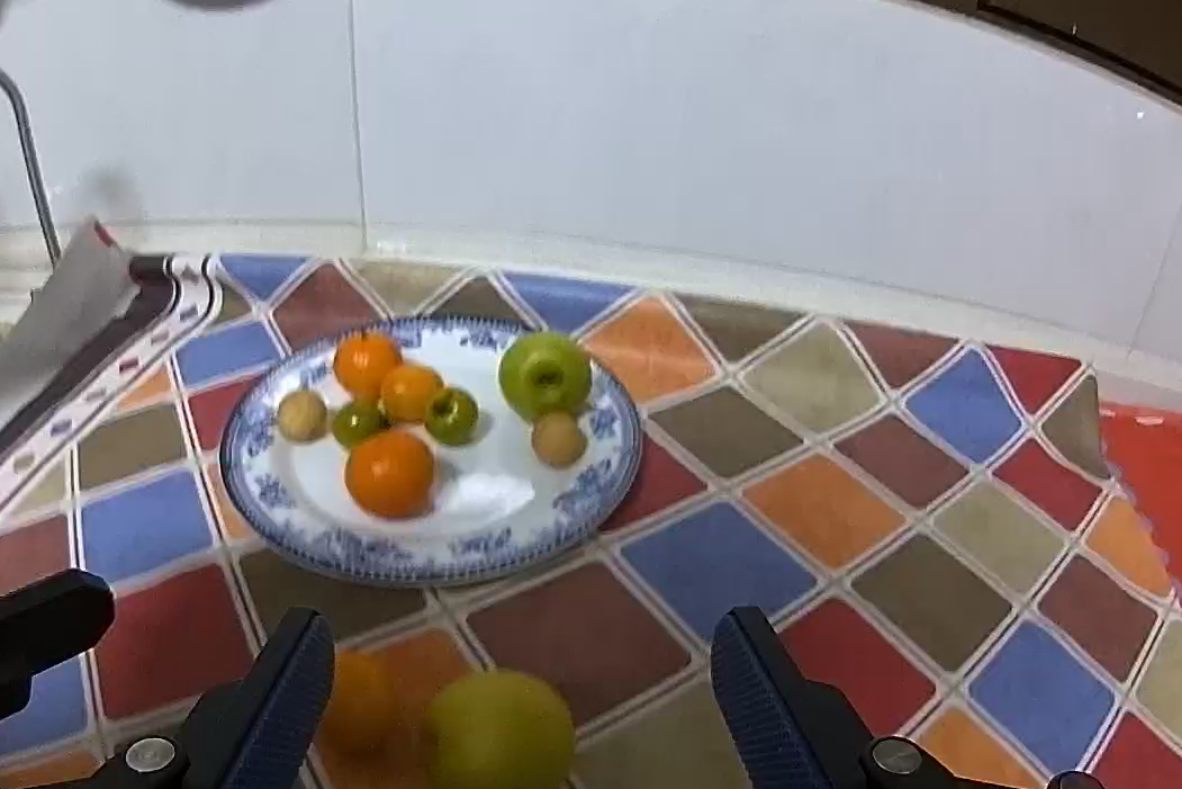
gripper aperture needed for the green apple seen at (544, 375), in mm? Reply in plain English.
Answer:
That'd be about 49 millimeters.
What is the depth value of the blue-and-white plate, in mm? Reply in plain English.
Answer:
It's about 320 millimeters away.
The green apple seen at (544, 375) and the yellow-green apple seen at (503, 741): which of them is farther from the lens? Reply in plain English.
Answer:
The green apple is farther.
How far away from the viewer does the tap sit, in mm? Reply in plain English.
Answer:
That's 364 millimeters.
